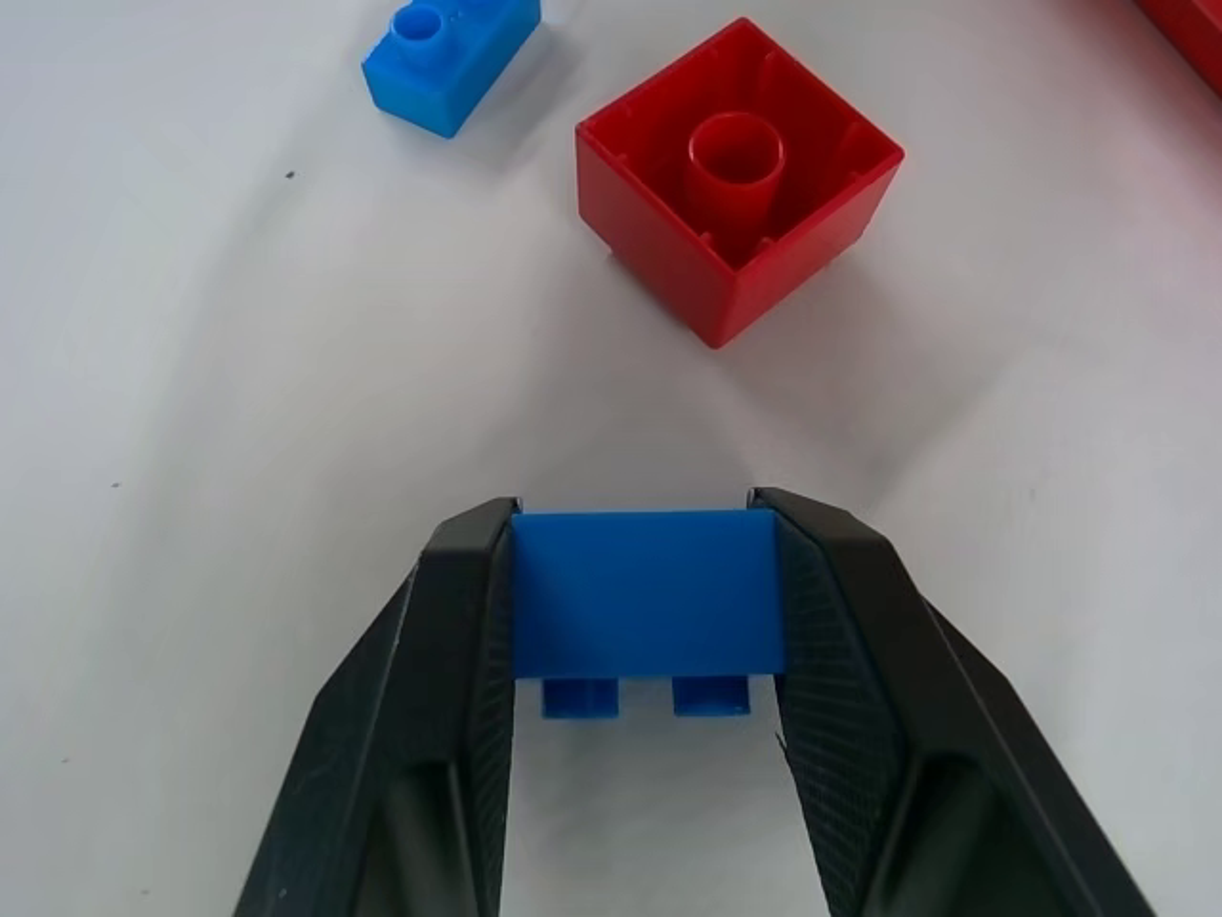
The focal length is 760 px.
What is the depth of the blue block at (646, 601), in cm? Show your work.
Real size: about 1.9 cm
Endpoints: (645, 513), (648, 677)
Size in pixels = sqrt((648 - 645)^2 + (677 - 513)^2) = 164 px
Depth = focal length * real size / size in pixels = 760 * 1.9 / 164 = 8.8 cm
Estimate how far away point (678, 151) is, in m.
0.116
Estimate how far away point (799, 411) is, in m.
0.114
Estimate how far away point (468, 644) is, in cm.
6.6
